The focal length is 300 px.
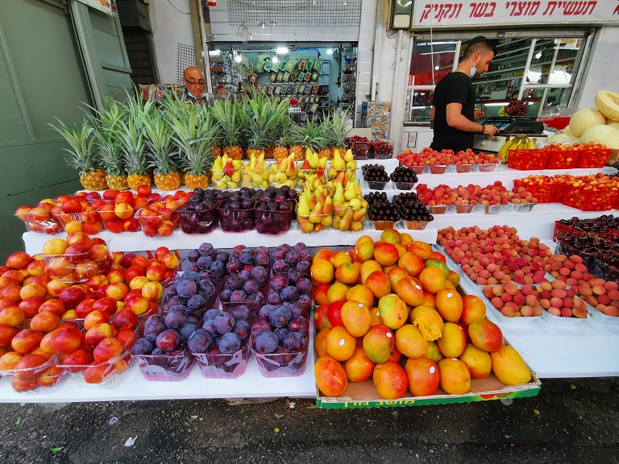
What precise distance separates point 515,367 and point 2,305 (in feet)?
6.94

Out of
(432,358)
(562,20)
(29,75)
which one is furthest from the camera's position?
(562,20)

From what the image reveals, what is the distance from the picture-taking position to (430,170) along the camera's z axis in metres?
2.88

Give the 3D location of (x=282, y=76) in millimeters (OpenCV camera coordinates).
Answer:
(-615, -3531, 6730)

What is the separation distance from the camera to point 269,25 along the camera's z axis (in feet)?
19.4

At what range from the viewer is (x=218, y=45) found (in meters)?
6.17

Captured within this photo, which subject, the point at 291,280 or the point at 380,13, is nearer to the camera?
the point at 291,280

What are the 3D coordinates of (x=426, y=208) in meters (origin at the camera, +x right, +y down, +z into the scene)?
(0.80, -0.16, 2.03)

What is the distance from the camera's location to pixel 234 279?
1.37 metres

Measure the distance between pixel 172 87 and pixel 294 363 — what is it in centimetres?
386

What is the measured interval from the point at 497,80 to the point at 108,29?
310 inches

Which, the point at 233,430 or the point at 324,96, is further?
the point at 324,96

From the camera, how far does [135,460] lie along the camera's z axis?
1622mm

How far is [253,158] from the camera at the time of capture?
2375 millimetres

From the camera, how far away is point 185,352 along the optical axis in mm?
1112

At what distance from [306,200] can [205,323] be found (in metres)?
0.99

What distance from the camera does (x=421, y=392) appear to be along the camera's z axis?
104 centimetres

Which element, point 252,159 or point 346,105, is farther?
point 346,105

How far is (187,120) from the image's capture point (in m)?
2.31

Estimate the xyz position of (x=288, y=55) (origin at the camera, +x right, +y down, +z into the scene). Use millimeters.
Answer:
(-490, -4055, 6777)

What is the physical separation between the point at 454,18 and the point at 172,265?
6.36m

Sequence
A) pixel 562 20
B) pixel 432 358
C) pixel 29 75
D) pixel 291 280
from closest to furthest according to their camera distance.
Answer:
pixel 432 358, pixel 291 280, pixel 29 75, pixel 562 20

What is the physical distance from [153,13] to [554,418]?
315 inches
